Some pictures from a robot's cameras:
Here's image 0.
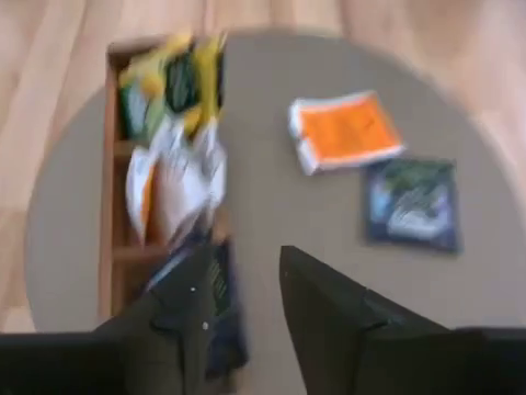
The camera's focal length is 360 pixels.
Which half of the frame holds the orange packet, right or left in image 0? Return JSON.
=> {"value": "right"}
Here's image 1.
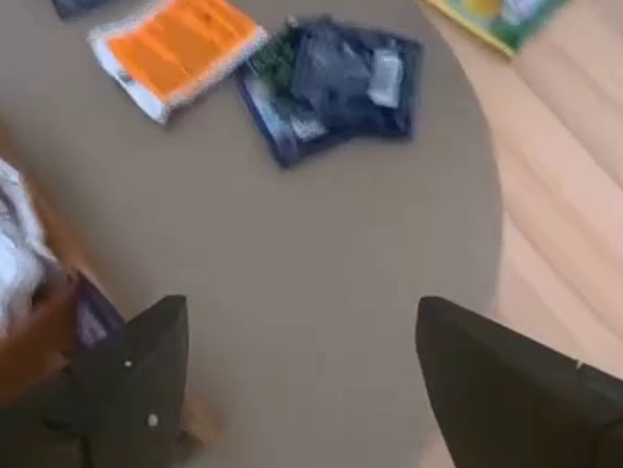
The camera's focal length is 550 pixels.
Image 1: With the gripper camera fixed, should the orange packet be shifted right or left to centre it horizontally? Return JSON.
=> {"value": "right"}
